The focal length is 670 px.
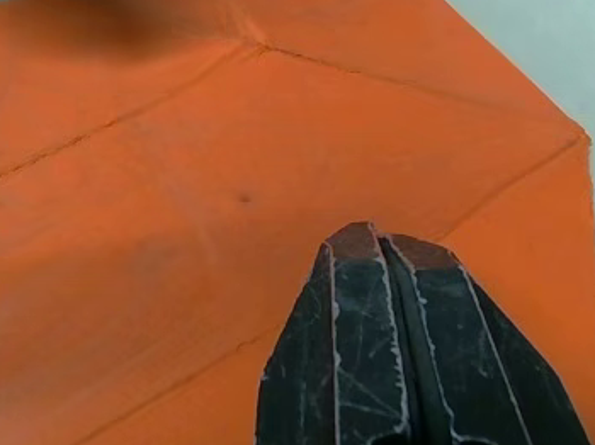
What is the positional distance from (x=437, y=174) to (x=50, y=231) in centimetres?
6.4

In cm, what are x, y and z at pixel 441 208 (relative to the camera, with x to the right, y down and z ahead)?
(2.4, -0.3, 11.2)

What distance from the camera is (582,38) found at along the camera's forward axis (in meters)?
0.144

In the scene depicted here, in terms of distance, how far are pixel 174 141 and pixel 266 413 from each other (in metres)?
0.058

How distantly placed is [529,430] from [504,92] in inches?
3.10

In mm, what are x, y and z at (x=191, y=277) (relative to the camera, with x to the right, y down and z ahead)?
(-16, 8, 102)

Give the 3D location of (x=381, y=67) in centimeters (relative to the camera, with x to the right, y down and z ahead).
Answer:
(1.6, -3.0, 12.5)

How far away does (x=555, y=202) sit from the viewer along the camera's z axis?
0.373ft

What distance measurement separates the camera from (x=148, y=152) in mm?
112

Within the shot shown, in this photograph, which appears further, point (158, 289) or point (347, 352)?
point (158, 289)

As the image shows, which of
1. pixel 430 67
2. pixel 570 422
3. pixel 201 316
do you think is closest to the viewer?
pixel 570 422

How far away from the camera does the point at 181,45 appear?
124 millimetres

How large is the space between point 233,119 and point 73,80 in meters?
0.030

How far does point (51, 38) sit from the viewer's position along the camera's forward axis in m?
0.123

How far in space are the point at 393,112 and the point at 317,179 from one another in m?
0.021

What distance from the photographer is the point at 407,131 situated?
11.9cm

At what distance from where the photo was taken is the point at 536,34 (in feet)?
0.471

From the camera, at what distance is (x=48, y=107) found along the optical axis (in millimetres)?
116

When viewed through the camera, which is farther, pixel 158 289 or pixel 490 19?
pixel 490 19

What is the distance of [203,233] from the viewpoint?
4.16 inches

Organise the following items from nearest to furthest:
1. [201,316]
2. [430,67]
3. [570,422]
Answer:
1. [570,422]
2. [201,316]
3. [430,67]

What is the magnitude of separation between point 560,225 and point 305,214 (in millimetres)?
44

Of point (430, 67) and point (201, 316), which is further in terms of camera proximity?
point (430, 67)
